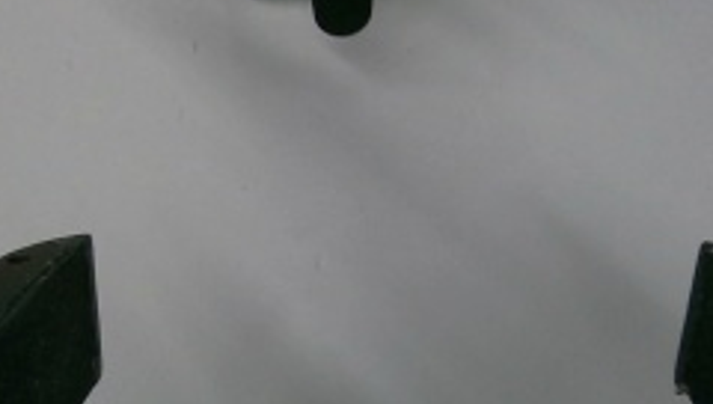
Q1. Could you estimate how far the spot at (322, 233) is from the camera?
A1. 0.166 metres.

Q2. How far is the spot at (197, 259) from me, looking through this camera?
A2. 0.162 metres.

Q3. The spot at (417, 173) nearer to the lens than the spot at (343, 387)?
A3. No.

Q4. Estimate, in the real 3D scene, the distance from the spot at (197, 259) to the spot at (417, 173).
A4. 0.062 metres.

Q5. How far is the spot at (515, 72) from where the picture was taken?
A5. 0.191 metres.

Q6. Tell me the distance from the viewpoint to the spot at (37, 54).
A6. 0.194 metres.

